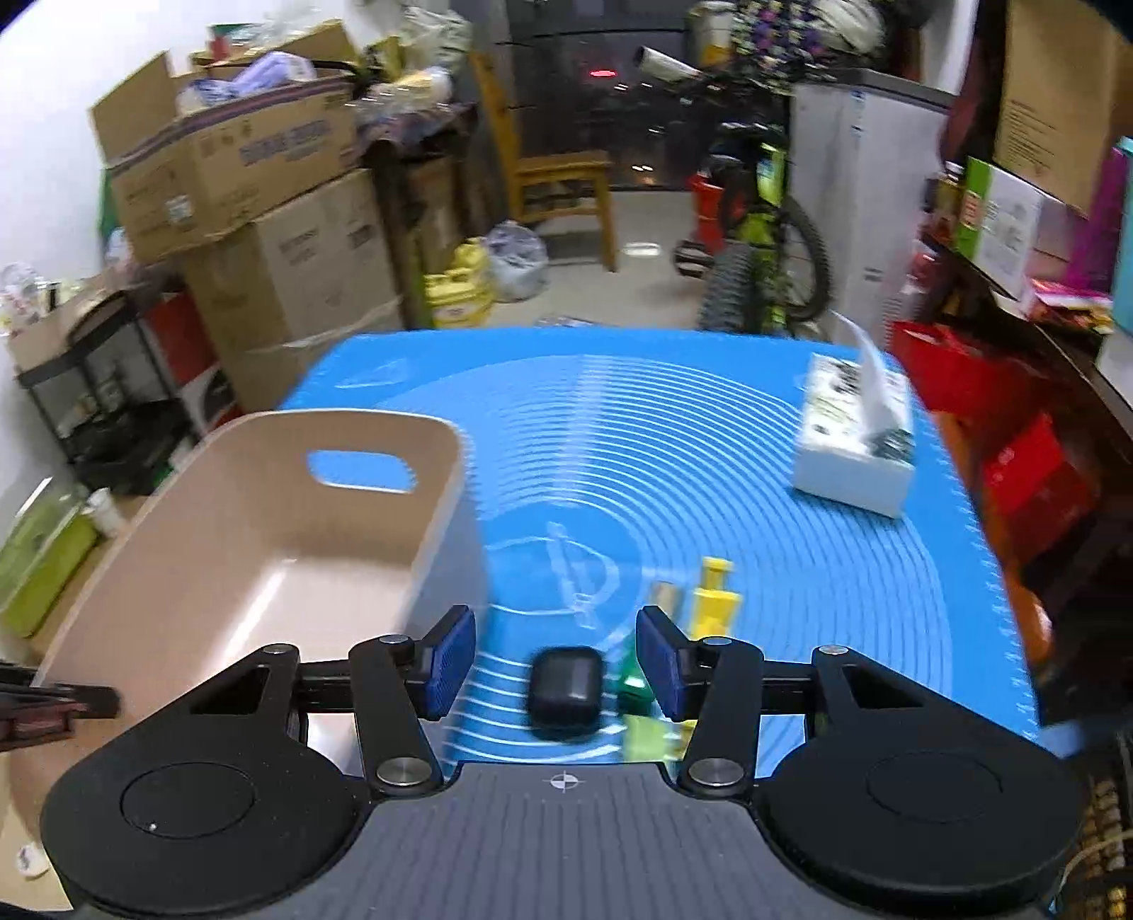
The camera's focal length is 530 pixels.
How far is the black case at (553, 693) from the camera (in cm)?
27.6
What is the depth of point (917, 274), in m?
0.990
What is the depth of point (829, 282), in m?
1.204
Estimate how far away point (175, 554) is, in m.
0.269
